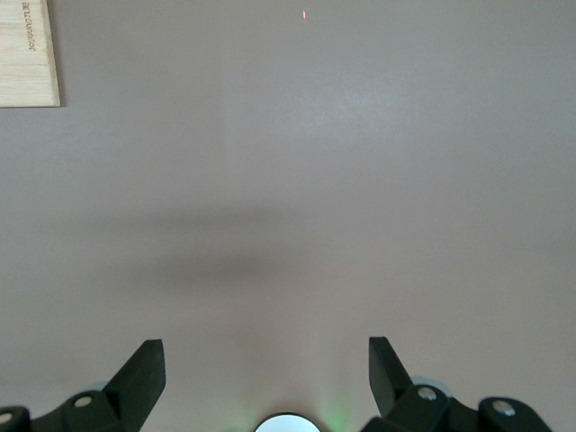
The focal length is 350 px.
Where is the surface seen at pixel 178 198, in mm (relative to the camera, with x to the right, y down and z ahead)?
(-199, -34, 620)

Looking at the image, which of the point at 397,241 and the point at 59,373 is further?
the point at 59,373

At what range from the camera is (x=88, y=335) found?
670 mm

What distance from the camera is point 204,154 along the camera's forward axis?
0.606 m

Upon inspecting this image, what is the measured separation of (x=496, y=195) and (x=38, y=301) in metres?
0.872

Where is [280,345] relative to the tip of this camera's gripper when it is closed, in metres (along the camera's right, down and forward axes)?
(-0.008, 0.187, 0.506)

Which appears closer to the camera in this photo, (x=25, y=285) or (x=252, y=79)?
(x=252, y=79)

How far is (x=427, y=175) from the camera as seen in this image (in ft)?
1.996

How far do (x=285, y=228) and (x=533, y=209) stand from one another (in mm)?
444

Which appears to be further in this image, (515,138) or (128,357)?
(128,357)

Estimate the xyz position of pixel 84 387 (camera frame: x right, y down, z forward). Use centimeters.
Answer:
(-41.3, 34.1, 69.1)

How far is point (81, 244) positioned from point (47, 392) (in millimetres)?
326

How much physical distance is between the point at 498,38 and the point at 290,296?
0.565 m

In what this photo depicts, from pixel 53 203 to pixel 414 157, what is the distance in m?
0.649

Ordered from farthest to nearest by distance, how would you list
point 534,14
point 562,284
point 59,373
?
1. point 59,373
2. point 562,284
3. point 534,14

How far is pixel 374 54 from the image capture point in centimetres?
57.3

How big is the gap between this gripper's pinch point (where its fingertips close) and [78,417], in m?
0.083

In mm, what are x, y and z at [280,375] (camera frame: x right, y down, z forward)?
(-19, 311, 682)

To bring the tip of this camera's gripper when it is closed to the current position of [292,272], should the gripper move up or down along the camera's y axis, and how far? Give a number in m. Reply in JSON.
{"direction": "down", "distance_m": 0.041}

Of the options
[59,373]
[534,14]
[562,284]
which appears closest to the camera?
[534,14]

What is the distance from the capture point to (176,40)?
0.573m

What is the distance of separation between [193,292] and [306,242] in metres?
0.232

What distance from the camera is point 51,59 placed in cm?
57.1

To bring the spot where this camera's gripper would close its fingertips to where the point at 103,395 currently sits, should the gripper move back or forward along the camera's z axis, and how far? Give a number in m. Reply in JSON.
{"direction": "back", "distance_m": 0.053}

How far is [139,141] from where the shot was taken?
0.603 m

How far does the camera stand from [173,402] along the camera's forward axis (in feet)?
2.280

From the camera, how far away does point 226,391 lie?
690 millimetres
